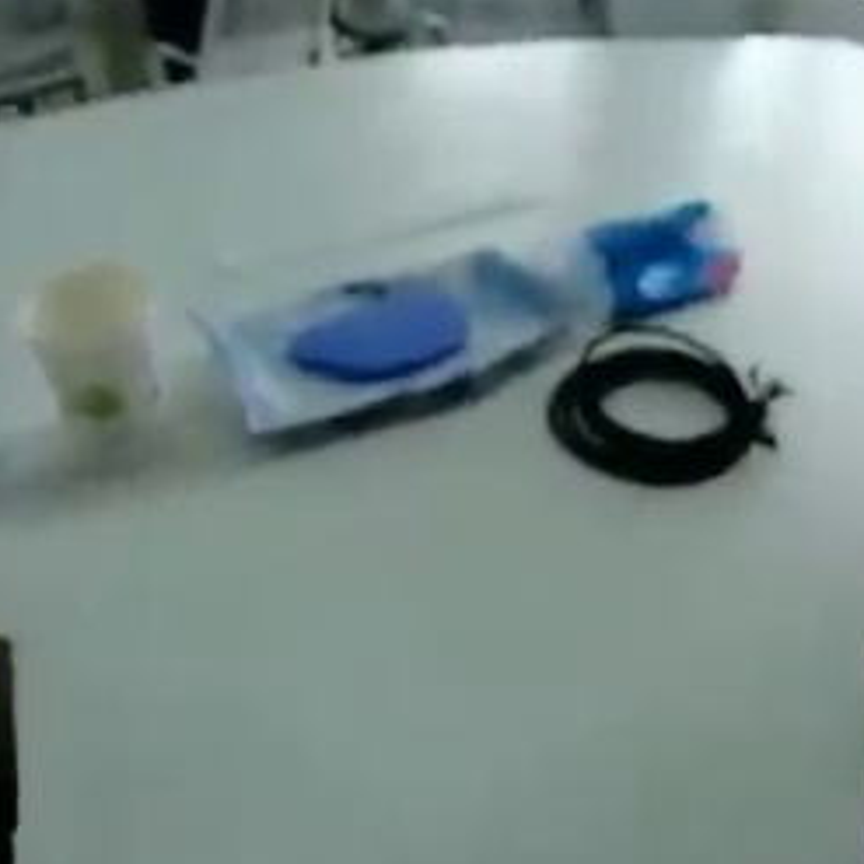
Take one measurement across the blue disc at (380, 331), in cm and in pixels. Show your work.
Actual span ≈ 10.8 cm
Endpoints: (284, 347), (467, 317)
Span in pixels = √((467 - 284)² + (347 - 317)²) = 185 px
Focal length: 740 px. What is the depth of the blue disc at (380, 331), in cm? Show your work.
Depth = focal length · actual span / span in pixels = 740 · 10.8 / 185 = 43.2 cm
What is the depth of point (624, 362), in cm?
40.7
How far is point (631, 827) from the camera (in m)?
0.20
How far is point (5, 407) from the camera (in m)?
0.37
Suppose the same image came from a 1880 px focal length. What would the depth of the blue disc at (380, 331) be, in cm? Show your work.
Depth = focal length · actual span / span in pixels = 1880 · 10.8 / 185 = 109.8 cm
